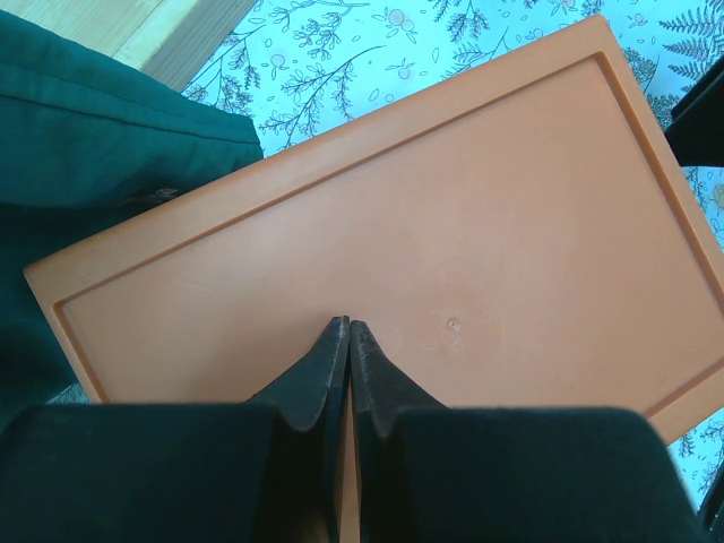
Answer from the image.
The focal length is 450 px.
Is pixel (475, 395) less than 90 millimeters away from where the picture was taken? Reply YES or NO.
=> NO
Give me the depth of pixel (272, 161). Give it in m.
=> 0.150 meters
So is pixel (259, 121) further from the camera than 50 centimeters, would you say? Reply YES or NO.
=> NO
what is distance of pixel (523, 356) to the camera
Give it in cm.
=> 16.3 centimeters
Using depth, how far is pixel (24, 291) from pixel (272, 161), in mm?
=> 91 millimeters
